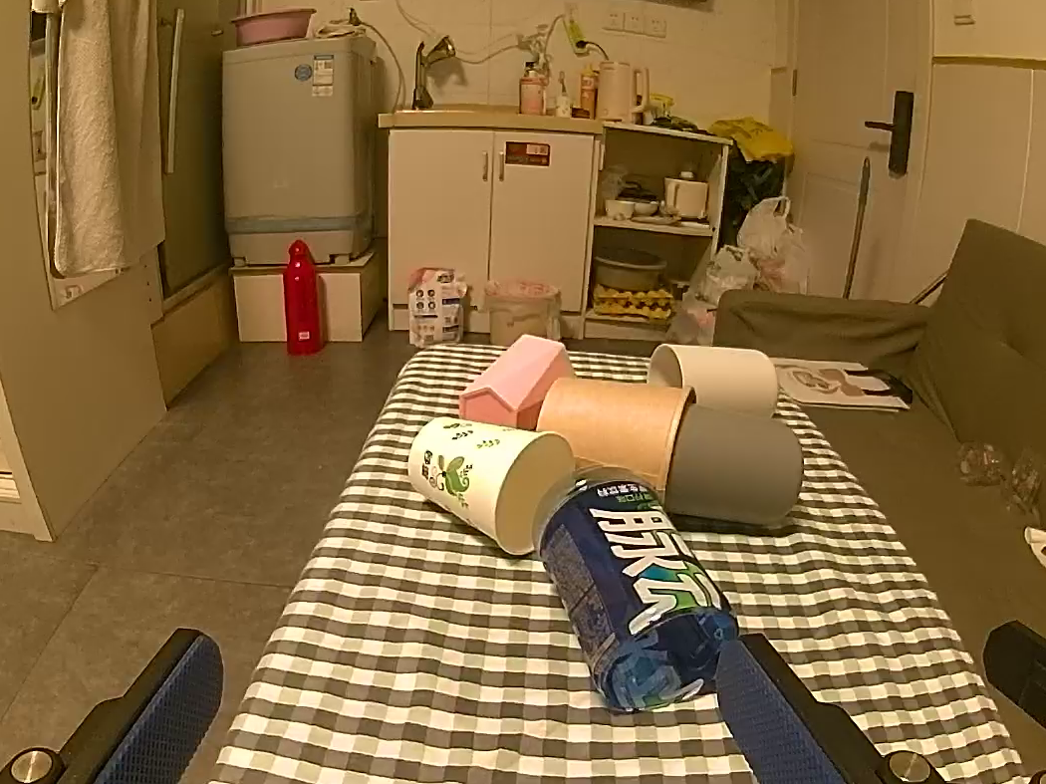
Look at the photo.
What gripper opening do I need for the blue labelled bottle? Approx. 0.062 m.
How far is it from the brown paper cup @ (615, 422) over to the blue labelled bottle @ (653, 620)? Approx. 0.160 m.
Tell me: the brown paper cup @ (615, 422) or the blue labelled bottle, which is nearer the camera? The blue labelled bottle.
